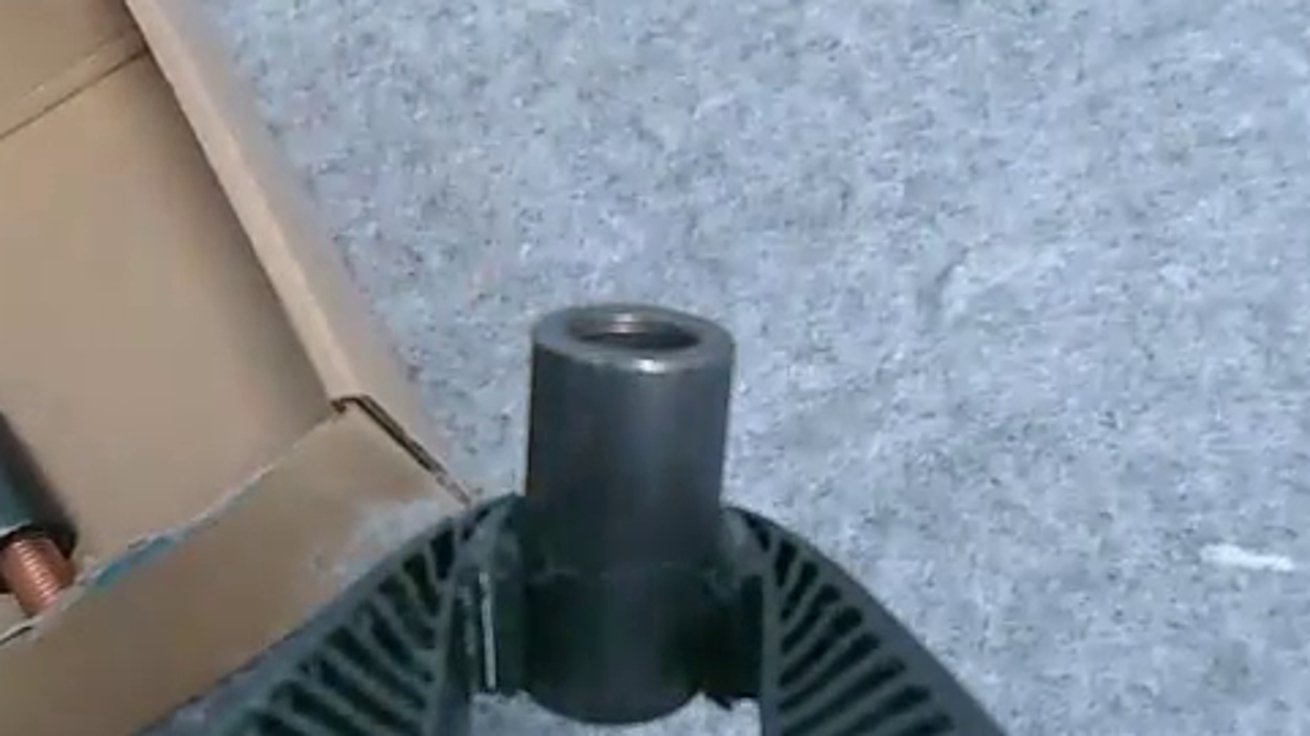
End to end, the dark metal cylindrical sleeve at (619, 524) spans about 39 millimeters.
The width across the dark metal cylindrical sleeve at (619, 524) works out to 18 millimeters.
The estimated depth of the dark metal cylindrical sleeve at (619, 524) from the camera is 109 millimeters.
